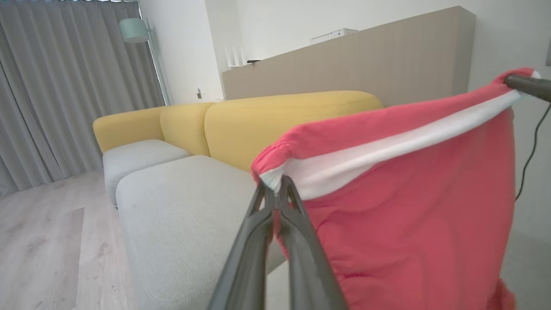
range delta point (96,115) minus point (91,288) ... 1.792 m.
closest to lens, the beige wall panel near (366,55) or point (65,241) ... The beige wall panel near (366,55).
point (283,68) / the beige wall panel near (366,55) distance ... 0.479 m.
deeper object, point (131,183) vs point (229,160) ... Point (229,160).
